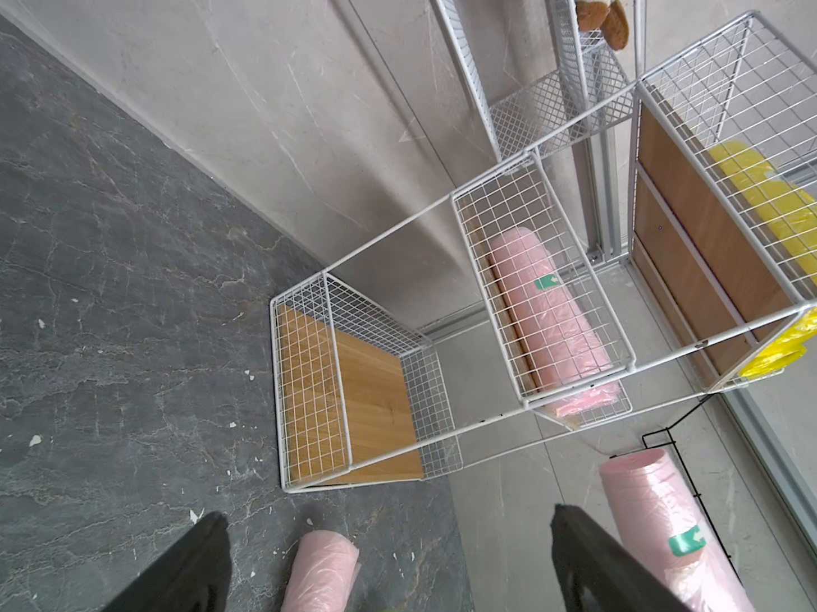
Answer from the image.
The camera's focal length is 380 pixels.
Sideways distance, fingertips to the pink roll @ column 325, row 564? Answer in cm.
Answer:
5.8 cm left
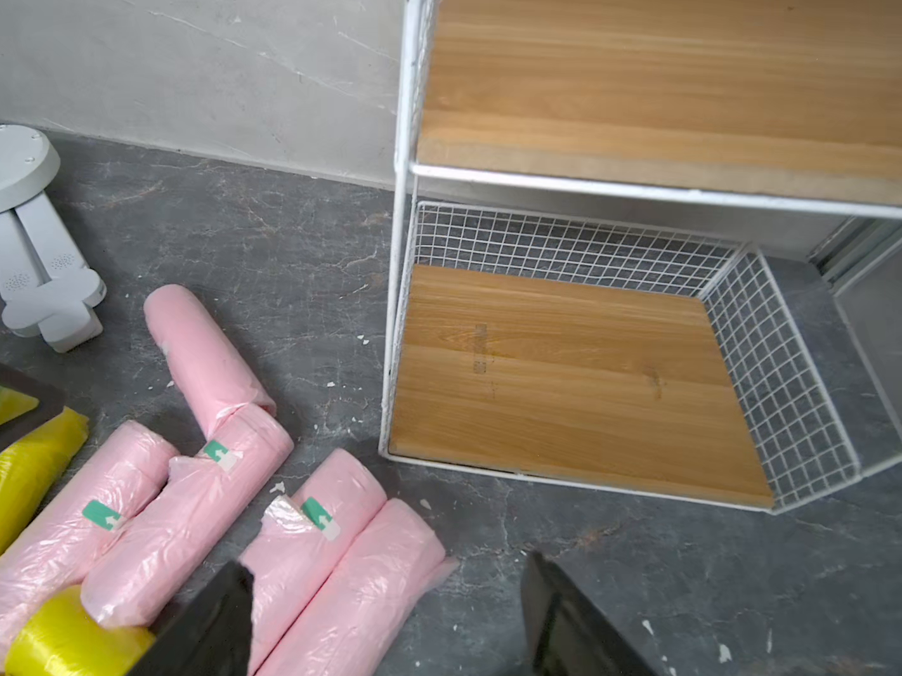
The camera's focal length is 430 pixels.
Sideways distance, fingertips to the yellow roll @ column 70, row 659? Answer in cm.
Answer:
16.9 cm left
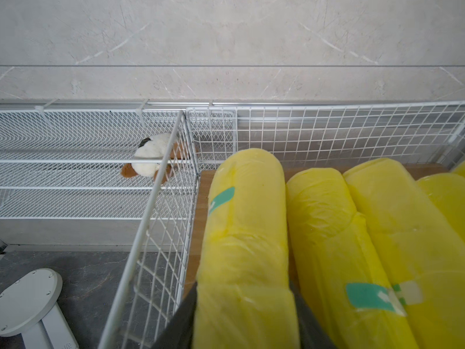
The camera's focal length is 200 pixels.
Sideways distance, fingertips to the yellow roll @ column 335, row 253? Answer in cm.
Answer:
4.8 cm right
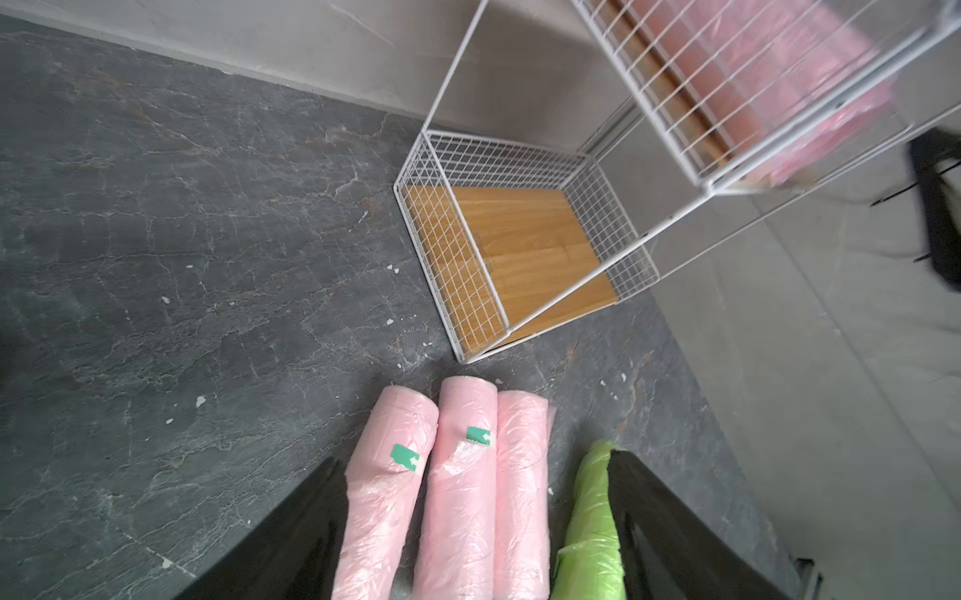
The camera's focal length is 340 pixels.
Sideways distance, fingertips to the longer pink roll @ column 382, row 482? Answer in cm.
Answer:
5.8 cm left
